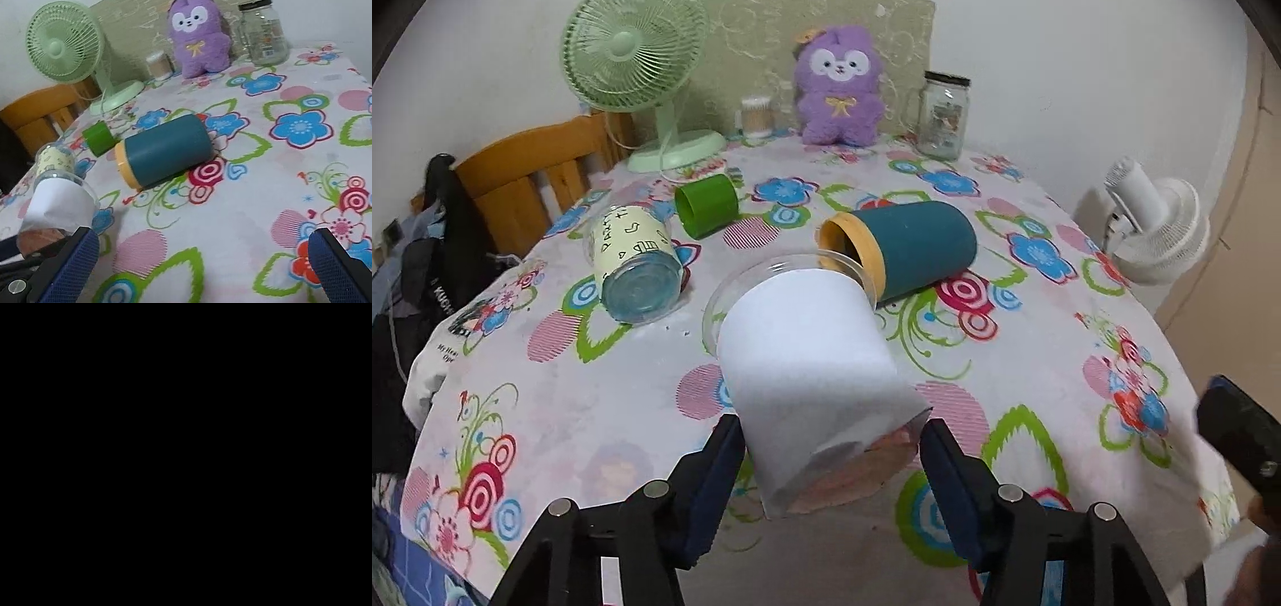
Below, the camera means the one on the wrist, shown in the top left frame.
The distance between the lens and the surface at (26, 190) is 473 millimeters.
The camera sees the surface at (271, 95) at a depth of 403 millimeters.
Seen from the camera, the surface at (127, 28) lies at a depth of 696 millimeters.
Along the camera's viewing axis, the surface at (314, 179) is 230 millimeters out.
Weighing the surface at (287, 161) against the surface at (237, 82) for camera distance, the nearer is the surface at (287, 161).
Seen from the camera, the surface at (252, 143) lies at a depth of 315 millimeters.
A string stretched from the surface at (127, 28) to the surface at (287, 161) would measure 631 millimeters.
